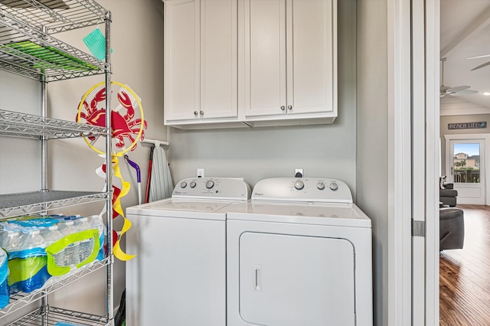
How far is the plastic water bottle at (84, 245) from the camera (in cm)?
106.2
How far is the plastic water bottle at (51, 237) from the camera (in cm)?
94.3
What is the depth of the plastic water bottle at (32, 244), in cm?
89.3
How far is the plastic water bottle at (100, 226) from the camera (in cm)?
114.2
